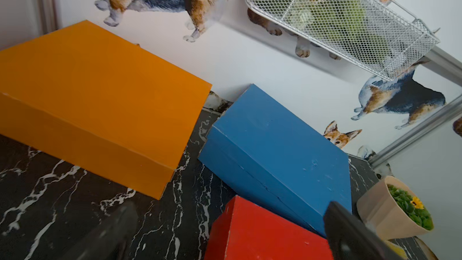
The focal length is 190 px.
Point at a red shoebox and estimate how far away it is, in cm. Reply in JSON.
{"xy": [258, 246], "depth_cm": 28.0}
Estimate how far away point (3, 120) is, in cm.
31.1
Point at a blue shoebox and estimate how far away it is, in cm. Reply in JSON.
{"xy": [271, 157], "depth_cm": 41.0}
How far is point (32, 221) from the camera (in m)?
0.28
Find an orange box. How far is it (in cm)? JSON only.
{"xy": [75, 92], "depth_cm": 32.2}
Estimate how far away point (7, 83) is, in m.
0.28
